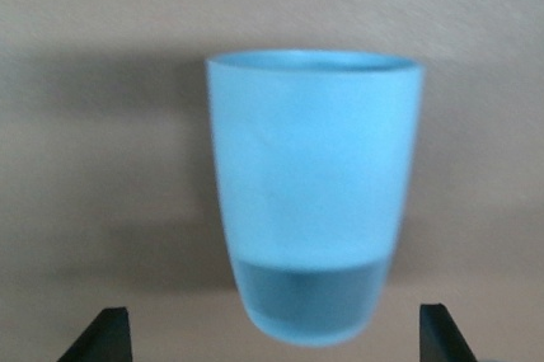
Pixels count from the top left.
the cup at (317, 189) offset left or right:
14 mm right
